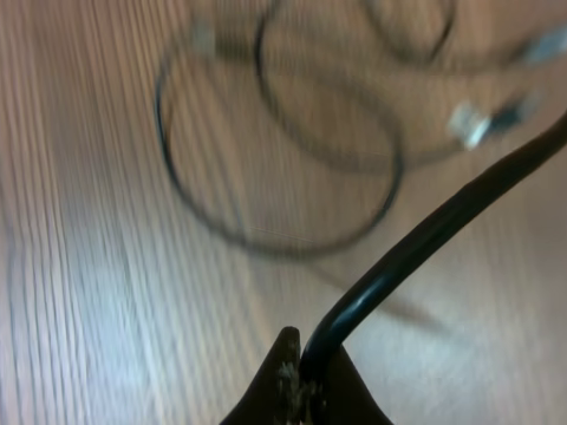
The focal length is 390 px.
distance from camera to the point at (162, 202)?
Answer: 24.9 cm
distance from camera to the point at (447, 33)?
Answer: 22.8 cm
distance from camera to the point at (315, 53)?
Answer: 23.8 cm
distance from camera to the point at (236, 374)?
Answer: 24.0 cm
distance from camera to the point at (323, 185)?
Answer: 23.6 cm
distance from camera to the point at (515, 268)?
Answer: 21.9 cm
